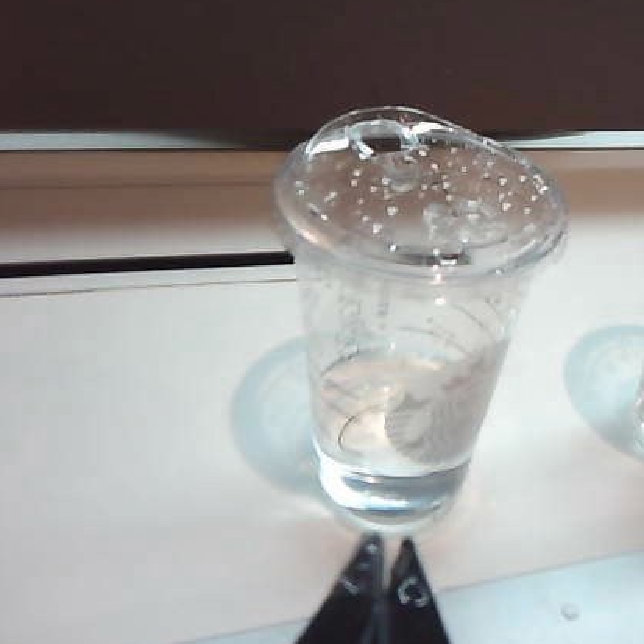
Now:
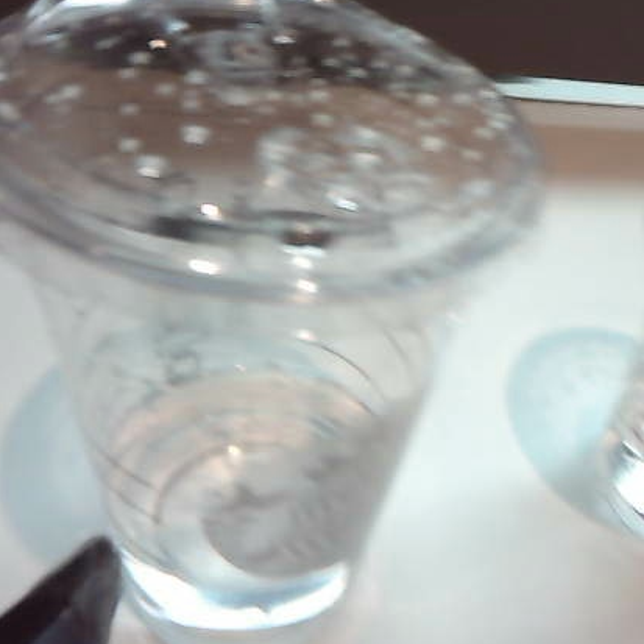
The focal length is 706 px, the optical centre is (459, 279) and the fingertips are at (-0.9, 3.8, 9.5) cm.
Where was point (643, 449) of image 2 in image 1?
out of view
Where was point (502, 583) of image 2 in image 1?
[562, 492]
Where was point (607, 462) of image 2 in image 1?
[637, 416]
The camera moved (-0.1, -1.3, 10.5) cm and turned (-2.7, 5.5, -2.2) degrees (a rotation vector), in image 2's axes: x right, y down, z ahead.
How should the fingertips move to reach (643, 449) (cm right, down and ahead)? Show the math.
Same point in image 1: out of view, so can't triangulate
Depth by eye ≈ 23.2 cm
Right of the camera = (x - centre x) * depth / focal length = (643 - 459) * 23.2 / 706 = 6.0 cm
Down from the camera = (y - centre y) * depth / focal length = (449 - 279) * 23.2 / 706 = 5.6 cm
From the fingertips = (right, down, depth) - fingertips = (6.0, 5.6, 23.2) - (-0.9, 3.8, 9.5) = (6.9, 1.8, 13.7) cm
Is that point where the fingertips would close? no
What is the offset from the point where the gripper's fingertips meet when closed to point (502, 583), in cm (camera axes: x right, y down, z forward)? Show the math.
Same point in image 1: (562, 492)
Lens distortion: small
Without the rotation = (562, 492) rotated by (2.7, -5.5, 2.2) degrees = (485, 457)
Shift in y = 457 - 583 = -126 px
Pixels from centre = 457 - 279 = 178 px
Depth = (focal length * move down - pixels from centre * move ahead) / shift = (706 * (-1.3) - 178 * 10.5) / (-126) = (-917.8 - 1869) / (-126) = -2786.8 / (-126) = 22.1 cm
Right of the camera = (x - centre x) * depth / focal length = (502 - 459) * 22.1 / 706 = 1.3 cm
Down from the camera = (y - centre y) * depth / focal length = (583 - 279) * 22.1 / 706 = 9.5 cm
From the fingertips = (right, down, depth) - fingertips = (1.3, 9.5, 22.1) - (-0.9, 3.8, 9.5) = (2.2, 5.7, 12.6) cm
Is that point where the fingertips would close? no
